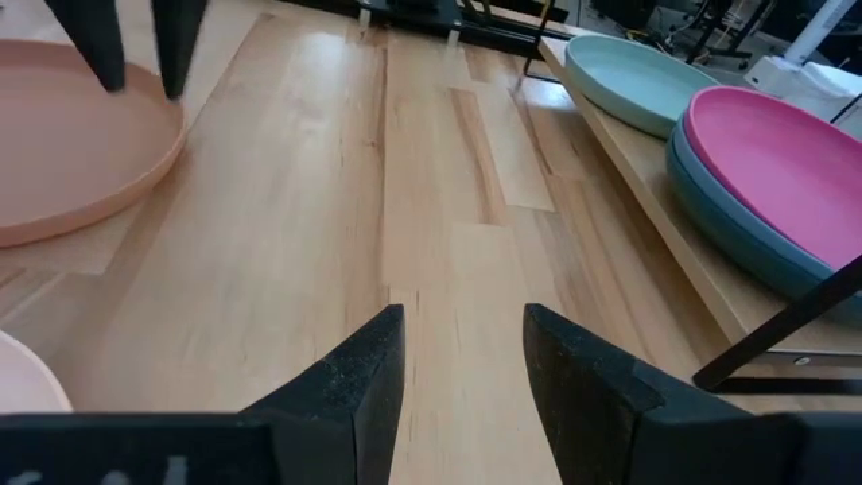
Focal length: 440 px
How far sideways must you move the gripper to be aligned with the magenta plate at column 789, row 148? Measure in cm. 27.7 cm right
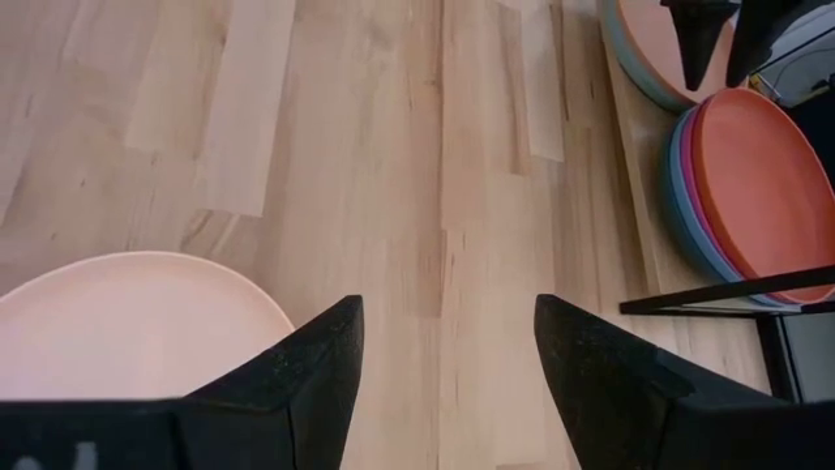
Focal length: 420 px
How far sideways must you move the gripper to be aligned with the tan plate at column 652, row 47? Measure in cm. 22.4 cm right
